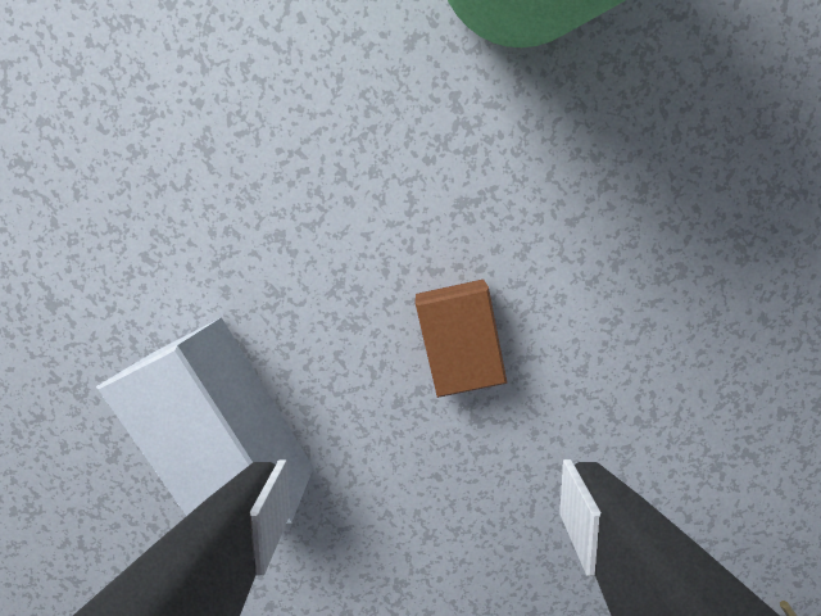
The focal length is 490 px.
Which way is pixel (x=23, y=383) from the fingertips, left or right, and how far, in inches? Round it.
Left: 6 inches
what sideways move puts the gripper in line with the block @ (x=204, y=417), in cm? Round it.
Left: 7 centimeters
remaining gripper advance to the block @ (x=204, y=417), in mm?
54 millimeters
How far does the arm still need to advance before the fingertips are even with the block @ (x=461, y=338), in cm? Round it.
7 centimeters
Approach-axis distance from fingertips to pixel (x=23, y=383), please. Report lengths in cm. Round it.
9 centimeters
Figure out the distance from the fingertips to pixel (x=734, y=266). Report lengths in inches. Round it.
6 inches
